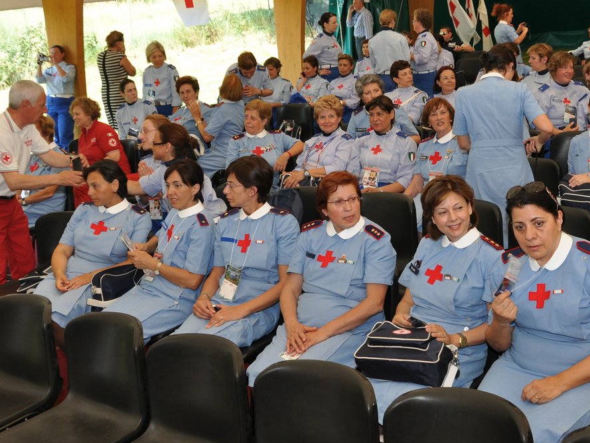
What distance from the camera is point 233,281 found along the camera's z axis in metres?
3.92

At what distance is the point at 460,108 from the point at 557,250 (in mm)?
2046

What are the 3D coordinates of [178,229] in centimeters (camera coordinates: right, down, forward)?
(-60, 4, 421)

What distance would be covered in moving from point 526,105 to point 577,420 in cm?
238

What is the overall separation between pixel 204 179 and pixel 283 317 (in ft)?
4.00

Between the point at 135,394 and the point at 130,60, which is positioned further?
the point at 130,60

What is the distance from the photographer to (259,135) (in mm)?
5990

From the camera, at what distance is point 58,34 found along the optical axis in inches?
370

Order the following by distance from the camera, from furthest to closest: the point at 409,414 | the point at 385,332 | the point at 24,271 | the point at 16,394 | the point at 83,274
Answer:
1. the point at 24,271
2. the point at 83,274
3. the point at 16,394
4. the point at 385,332
5. the point at 409,414

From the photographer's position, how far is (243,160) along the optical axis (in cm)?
402

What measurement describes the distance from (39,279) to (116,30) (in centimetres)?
624

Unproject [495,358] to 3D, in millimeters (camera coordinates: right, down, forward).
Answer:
(845, 578, 3292)

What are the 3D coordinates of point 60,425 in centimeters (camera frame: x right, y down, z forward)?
(-93, 81, 334)

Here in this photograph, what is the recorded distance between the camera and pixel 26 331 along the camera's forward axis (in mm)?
3701

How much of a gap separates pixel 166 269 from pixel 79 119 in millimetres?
2460

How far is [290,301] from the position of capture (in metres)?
3.74

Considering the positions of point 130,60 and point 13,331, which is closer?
point 13,331

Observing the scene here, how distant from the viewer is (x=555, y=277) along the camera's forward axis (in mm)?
2857

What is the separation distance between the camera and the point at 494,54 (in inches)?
183

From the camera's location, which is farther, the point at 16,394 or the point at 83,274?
the point at 83,274

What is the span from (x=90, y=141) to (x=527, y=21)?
11561mm

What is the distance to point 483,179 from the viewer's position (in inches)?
187

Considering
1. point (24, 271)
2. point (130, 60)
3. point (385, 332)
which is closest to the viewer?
point (385, 332)
